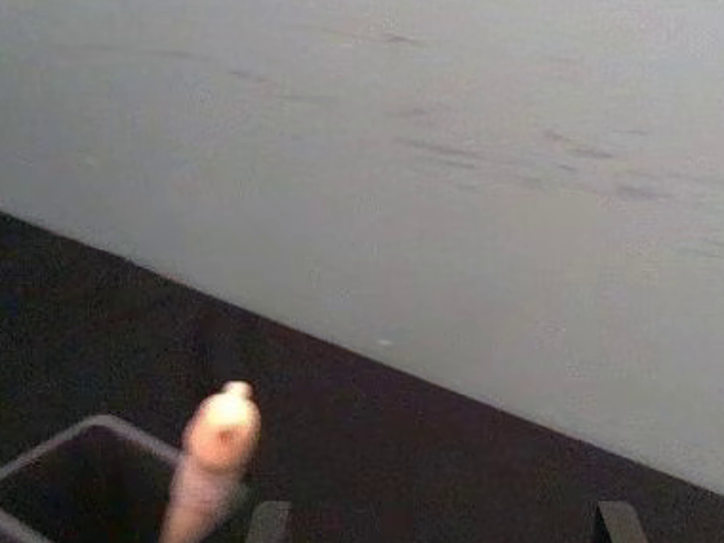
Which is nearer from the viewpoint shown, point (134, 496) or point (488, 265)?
point (134, 496)

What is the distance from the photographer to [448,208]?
0.47 metres

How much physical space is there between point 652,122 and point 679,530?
8.75 inches

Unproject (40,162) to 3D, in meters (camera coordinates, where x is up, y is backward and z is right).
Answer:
(0.093, -0.660, -0.274)

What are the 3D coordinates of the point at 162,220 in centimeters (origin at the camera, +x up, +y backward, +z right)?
(4.1, -60.6, -15.7)

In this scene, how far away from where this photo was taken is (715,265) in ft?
1.31

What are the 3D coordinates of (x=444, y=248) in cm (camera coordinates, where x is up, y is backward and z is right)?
(1.5, -48.2, 5.4)

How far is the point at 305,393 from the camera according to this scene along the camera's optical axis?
483mm

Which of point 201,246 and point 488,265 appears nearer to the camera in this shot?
point 488,265

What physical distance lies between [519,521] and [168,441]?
20.0cm

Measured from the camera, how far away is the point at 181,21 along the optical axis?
1.751 ft

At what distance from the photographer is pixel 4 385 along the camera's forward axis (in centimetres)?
46.2

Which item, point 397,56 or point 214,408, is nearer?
point 214,408

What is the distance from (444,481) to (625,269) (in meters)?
0.16

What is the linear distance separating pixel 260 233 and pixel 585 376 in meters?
0.25

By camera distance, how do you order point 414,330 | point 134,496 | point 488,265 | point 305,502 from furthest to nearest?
point 414,330 > point 488,265 > point 305,502 > point 134,496

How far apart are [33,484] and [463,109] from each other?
1.027 feet

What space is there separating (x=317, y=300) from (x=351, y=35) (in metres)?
0.19

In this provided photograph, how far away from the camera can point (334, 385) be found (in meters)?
0.49

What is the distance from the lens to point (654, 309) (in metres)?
0.42

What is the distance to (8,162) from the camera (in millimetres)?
683

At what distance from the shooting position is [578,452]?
450mm

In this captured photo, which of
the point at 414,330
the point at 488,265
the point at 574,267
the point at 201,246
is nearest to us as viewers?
the point at 574,267
